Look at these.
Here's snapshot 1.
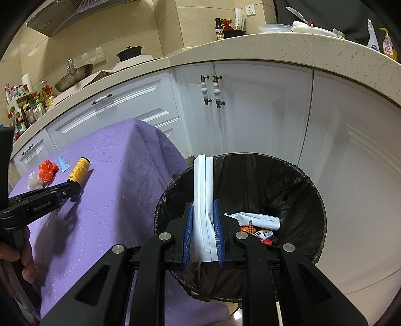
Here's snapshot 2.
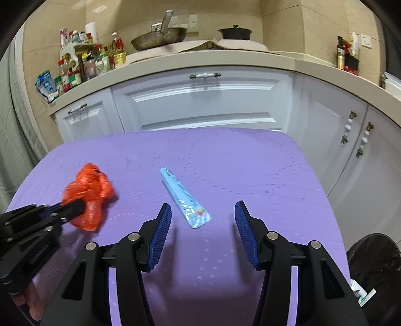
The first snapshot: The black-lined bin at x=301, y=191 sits 23.6 centimetres from the camera.
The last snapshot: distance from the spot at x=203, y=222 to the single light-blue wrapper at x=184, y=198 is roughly 3.3 centimetres
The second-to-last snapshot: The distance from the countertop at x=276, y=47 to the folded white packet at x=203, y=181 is 27.7 centimetres.
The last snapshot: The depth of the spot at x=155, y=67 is 46.2 centimetres.
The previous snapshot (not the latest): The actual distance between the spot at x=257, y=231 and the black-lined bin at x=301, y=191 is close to 13.7 centimetres.
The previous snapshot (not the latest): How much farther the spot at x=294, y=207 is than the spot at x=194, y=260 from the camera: 16.4 centimetres.
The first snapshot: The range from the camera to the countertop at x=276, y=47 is 19.4 centimetres.
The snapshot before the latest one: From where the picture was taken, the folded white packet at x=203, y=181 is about 12.9 centimetres away.
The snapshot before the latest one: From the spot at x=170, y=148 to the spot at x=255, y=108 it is 32.1 centimetres.
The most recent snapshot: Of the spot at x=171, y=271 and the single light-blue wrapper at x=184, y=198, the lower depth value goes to the spot at x=171, y=271.
